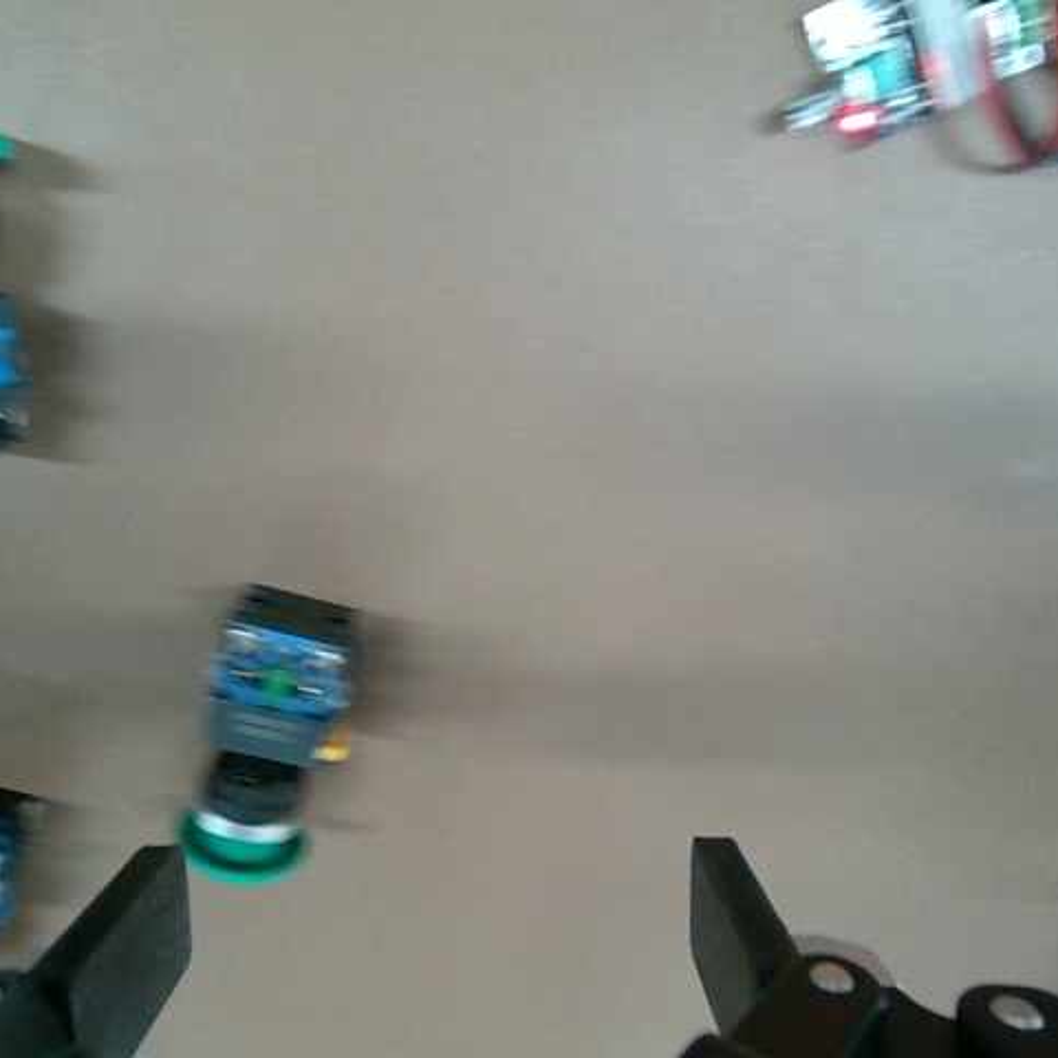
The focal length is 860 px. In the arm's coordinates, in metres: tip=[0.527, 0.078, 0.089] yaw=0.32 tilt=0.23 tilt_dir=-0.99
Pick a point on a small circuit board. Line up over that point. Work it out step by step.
Small circuit board: pixel (911, 69)
Where the gripper would land: (444, 643)
Gap right in the image ~ 0.123 m
Gap up in the image ~ 0.155 m
Image right, in the arm's axes = (cos(yaw), sin(yaw)) = (cos(0.32), sin(0.32)) = (0.949, 0.315)
Image up, in the arm's axes = (-sin(yaw), cos(yaw)) = (-0.315, 0.949)
Move = gap right * image right + gap up * image up = 0.123 * (0.949, 0.315) + 0.155 * (-0.315, 0.949) = (0.068, 0.186) m
Target = tip + move = (0.527, 0.078) + (0.068, 0.186) = (0.595, 0.264) m
Length of the move = sqrt(0.068**2 + 0.186**2) = 0.198 m
Lined up before the move (within 0.02 m)? 0.198 >= 0.02, so no
